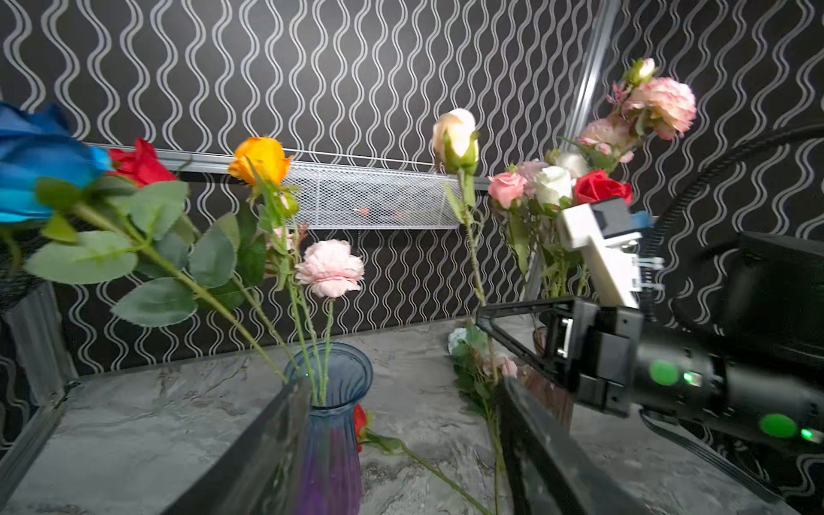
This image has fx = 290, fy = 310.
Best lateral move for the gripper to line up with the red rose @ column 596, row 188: right.
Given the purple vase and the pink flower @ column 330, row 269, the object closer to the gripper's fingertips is the pink flower.
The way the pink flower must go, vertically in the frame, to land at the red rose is up.
